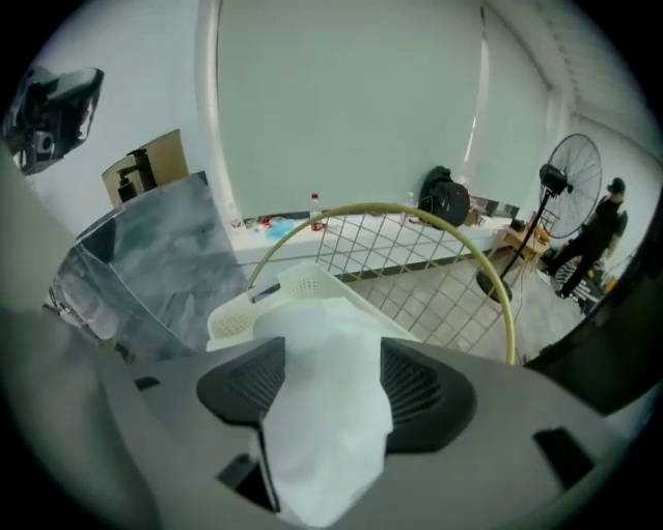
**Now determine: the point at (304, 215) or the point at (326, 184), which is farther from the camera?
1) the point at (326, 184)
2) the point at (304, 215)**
2) the point at (304, 215)

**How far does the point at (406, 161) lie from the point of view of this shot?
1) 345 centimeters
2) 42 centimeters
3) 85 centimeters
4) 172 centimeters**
3) 85 centimeters

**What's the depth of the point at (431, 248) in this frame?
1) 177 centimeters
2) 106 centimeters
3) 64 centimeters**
2) 106 centimeters

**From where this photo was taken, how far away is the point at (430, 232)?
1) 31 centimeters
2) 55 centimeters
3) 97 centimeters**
3) 97 centimeters

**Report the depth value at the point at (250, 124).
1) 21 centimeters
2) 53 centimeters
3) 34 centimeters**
2) 53 centimeters

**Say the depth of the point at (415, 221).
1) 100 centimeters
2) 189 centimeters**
1) 100 centimeters

